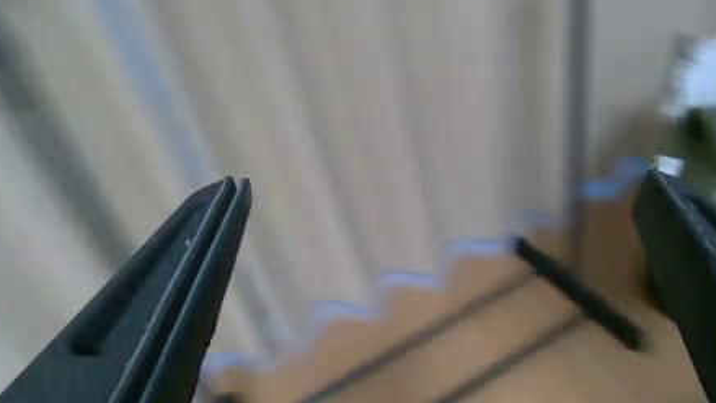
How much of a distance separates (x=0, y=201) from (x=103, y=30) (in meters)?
0.328

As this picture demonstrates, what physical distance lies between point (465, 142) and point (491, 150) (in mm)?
63

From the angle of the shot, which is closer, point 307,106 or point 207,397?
point 307,106

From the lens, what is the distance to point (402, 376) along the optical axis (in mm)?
1097

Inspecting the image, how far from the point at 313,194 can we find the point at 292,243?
5.32 inches

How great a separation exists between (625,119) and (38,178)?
1230 millimetres

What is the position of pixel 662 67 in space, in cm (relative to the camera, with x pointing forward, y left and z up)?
(124.0, -73.1, 32.2)

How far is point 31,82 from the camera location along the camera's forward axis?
827 mm

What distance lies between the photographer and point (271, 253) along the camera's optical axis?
44.03 inches

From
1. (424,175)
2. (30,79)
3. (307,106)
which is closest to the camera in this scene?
(30,79)

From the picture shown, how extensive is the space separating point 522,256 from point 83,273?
92.0cm

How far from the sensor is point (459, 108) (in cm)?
110.9

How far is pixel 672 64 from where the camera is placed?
125.0 centimetres

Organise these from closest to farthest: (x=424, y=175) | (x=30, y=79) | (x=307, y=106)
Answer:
(x=30, y=79), (x=307, y=106), (x=424, y=175)

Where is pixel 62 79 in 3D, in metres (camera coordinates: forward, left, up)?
(0.853, 0.441, 0.184)

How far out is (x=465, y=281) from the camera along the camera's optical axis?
1.258 metres

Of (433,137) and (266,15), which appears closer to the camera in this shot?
(266,15)

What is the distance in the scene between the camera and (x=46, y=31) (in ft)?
2.657

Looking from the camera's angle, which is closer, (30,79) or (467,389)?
(30,79)

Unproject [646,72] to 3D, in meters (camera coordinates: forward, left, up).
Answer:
(1.230, -0.685, 0.307)

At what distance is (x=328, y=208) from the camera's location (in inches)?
42.93

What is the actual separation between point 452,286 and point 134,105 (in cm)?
77.4

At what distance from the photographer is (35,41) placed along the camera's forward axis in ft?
2.676
